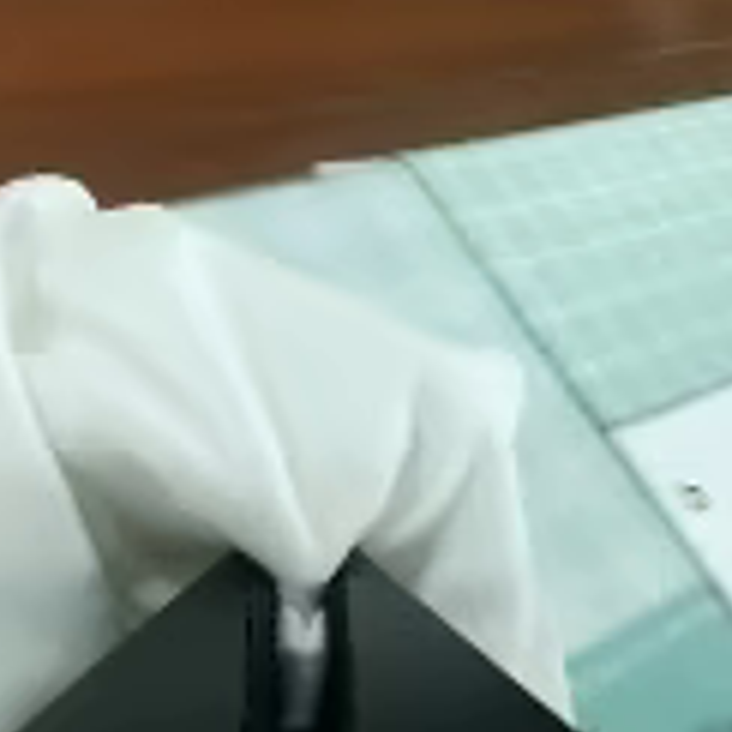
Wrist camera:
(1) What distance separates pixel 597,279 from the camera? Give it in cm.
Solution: 106.8 centimeters
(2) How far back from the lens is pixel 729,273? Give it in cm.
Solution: 115.8 centimeters
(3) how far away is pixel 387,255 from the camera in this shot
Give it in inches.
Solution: 38.1 inches
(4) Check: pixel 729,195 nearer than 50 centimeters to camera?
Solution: no
